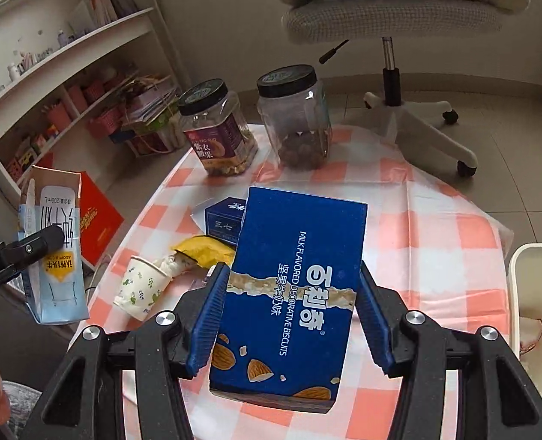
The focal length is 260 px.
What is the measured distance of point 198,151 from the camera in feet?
1.546

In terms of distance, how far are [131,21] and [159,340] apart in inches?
54.65

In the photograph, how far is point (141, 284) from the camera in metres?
0.330

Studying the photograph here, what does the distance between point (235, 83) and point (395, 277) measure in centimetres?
132.7

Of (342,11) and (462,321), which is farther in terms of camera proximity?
(342,11)

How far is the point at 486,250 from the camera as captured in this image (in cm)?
24.4

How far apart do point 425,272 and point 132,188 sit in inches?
51.19

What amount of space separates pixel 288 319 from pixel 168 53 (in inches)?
57.22

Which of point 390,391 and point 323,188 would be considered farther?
point 323,188

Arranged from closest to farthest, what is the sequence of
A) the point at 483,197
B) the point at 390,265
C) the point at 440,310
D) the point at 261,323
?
the point at 261,323
the point at 440,310
the point at 390,265
the point at 483,197

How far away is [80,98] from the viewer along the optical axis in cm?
94.0

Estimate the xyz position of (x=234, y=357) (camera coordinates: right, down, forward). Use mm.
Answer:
(-15, 52, 91)

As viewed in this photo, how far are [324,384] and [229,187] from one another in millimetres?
420

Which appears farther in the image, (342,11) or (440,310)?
(342,11)

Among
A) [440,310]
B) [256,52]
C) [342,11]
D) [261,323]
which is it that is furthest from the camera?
[256,52]

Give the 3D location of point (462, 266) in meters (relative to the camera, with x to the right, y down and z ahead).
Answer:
(0.221, 0.058, 0.247)

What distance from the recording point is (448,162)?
67.3 cm

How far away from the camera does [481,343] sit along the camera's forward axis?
55 mm

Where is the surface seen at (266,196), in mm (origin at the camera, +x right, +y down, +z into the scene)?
(-2, -10, 118)

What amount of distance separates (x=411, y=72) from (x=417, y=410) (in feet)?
4.332

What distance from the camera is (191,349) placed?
0.070m

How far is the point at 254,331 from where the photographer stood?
9.5 cm

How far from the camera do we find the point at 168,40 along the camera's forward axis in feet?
3.413
